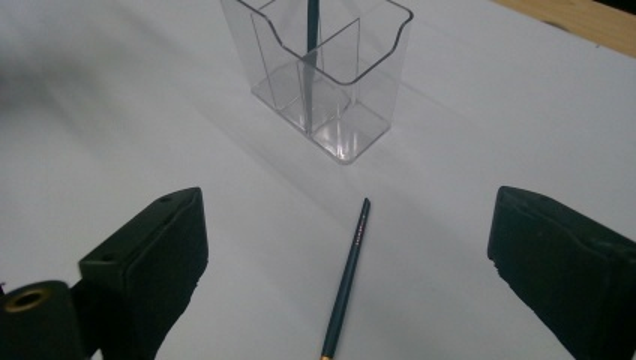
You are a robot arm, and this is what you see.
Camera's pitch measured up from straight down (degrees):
30 deg
